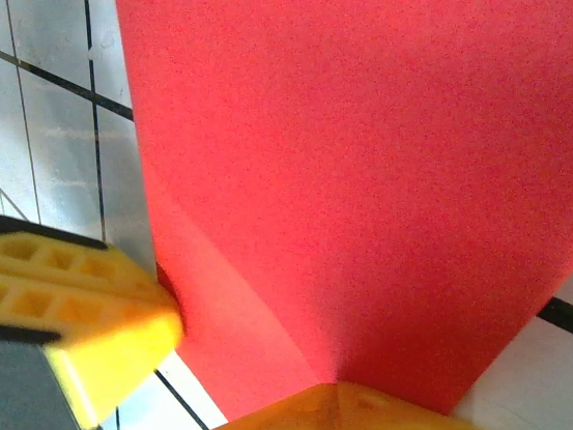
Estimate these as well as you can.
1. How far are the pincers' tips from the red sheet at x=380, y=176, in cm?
The fingertips are 5.3 centimeters from the red sheet at x=380, y=176.
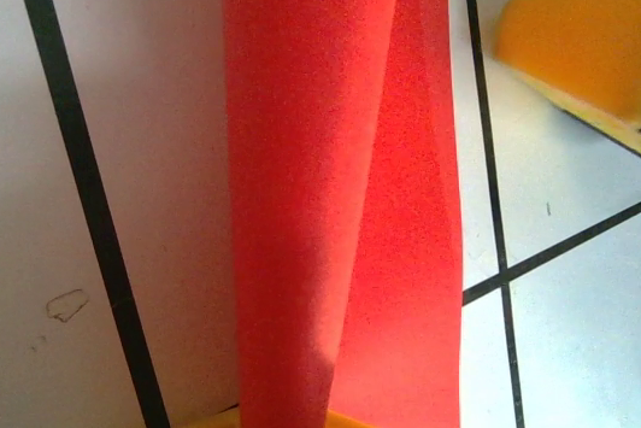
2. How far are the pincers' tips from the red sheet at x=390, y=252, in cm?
The fingertips are 4.5 centimeters from the red sheet at x=390, y=252.
